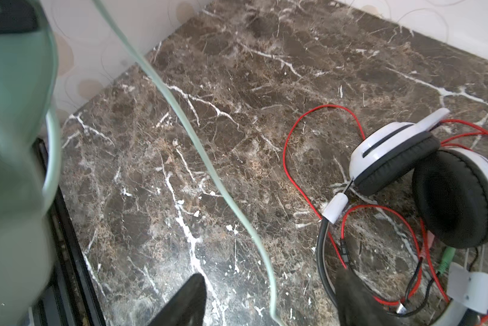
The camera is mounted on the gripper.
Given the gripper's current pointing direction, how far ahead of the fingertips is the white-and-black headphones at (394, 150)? 13.2 centimeters.
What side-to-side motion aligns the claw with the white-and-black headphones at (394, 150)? Right 13.2 centimeters.
